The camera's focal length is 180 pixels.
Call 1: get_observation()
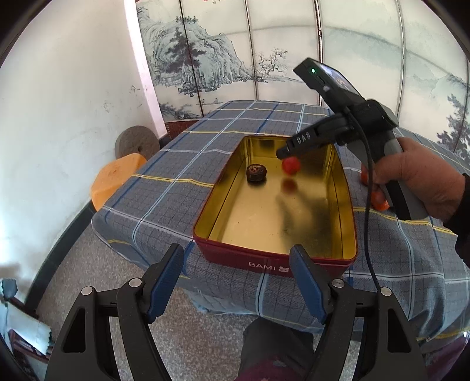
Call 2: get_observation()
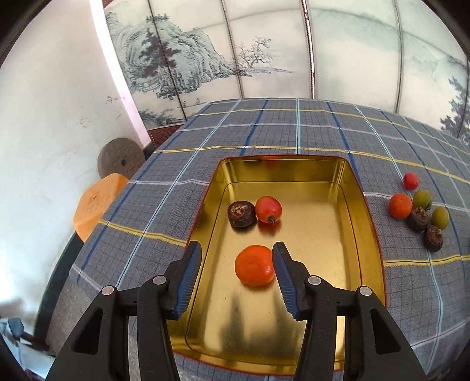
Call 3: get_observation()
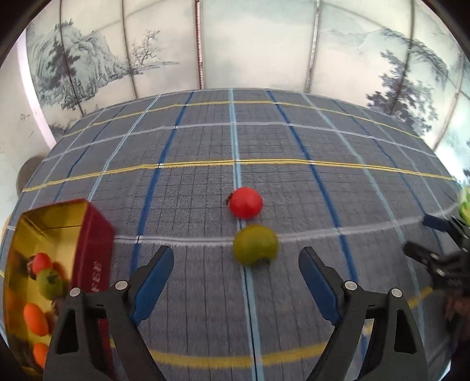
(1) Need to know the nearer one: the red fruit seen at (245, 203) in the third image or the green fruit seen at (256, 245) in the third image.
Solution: The green fruit.
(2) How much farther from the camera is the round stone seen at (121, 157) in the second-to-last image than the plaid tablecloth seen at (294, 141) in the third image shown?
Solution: 100.3 cm.
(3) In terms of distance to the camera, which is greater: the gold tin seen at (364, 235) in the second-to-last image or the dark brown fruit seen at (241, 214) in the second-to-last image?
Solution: The dark brown fruit.
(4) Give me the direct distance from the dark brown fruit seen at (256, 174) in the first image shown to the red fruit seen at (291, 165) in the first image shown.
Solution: Approx. 6.0 cm.
